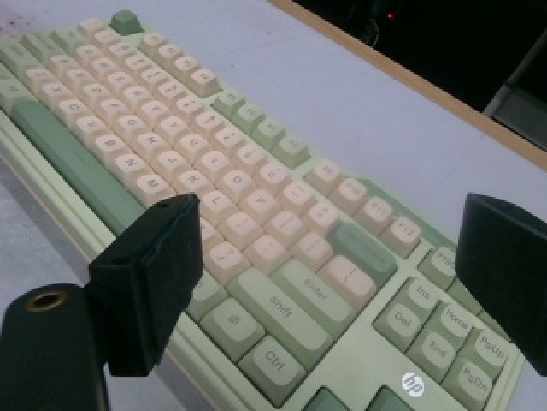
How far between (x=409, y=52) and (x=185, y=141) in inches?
67.98

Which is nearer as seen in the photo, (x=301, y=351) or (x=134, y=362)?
(x=134, y=362)

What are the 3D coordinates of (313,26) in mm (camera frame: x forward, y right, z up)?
(514, 57, 249)

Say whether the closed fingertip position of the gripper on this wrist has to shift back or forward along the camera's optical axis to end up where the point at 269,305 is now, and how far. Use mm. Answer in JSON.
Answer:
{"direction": "forward", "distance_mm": 50}

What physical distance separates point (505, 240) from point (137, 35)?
1.003 ft

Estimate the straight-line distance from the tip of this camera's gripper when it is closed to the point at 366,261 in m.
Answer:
0.082

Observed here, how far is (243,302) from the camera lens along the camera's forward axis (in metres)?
0.164

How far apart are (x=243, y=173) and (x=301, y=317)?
0.089 metres

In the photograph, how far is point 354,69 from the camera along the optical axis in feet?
1.375

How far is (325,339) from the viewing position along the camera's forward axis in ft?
0.508

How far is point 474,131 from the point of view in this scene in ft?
1.258

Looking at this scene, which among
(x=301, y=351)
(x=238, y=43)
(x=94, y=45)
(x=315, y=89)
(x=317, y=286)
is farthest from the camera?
(x=238, y=43)

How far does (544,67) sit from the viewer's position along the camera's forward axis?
1304 millimetres

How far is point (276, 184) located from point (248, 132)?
50mm

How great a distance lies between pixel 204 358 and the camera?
150 millimetres

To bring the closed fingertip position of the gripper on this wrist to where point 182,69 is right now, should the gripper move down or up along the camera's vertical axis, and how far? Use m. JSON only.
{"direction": "up", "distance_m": 0.104}

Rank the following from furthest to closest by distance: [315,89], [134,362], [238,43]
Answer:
1. [238,43]
2. [315,89]
3. [134,362]

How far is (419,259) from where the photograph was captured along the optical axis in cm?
19.9

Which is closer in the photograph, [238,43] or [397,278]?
[397,278]

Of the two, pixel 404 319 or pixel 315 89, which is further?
pixel 315 89

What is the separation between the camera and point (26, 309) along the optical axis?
0.066 m

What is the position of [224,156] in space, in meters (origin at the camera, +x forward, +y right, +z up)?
(0.224, -0.029, 0.029)

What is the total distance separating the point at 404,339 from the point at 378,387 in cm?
2.5

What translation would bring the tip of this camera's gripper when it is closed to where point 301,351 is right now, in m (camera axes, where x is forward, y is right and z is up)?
(0.040, -0.005, -0.051)

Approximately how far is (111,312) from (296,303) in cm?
11.0

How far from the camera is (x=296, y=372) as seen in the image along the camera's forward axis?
0.475ft

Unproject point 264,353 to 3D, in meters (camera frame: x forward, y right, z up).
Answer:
(0.147, -0.004, -0.059)
